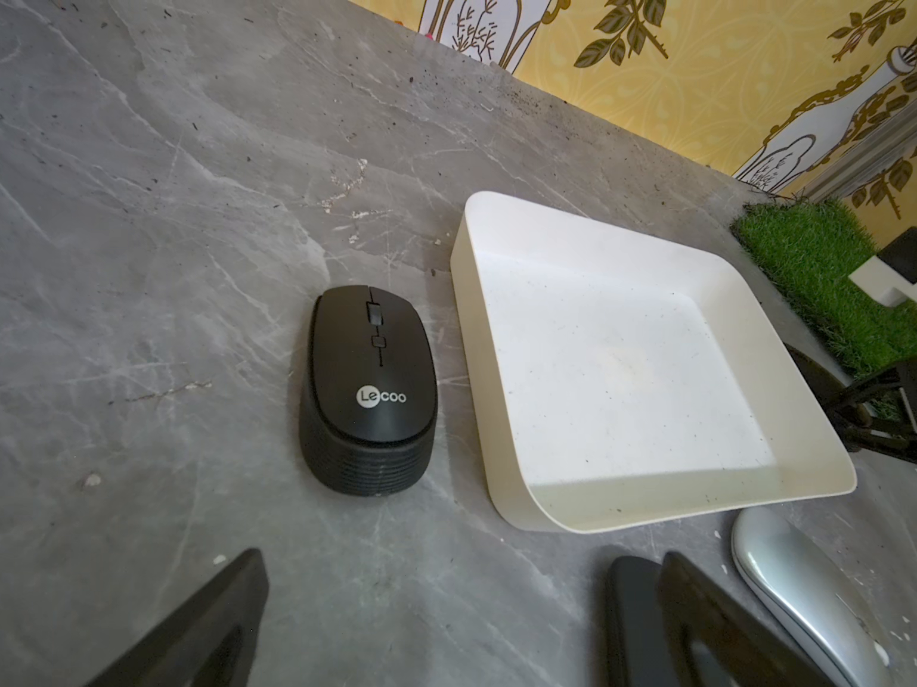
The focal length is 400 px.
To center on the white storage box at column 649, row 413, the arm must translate right.
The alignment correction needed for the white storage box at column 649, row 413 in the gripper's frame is 13.4 centimetres to the right and 7.3 centimetres down.
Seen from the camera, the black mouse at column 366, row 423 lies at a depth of 15.7 centimetres.
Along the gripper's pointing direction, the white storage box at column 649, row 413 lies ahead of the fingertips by 16.3 centimetres.
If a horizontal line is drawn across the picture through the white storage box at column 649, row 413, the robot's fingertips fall below it.
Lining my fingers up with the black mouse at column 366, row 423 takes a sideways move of 3.4 centimetres to the left.
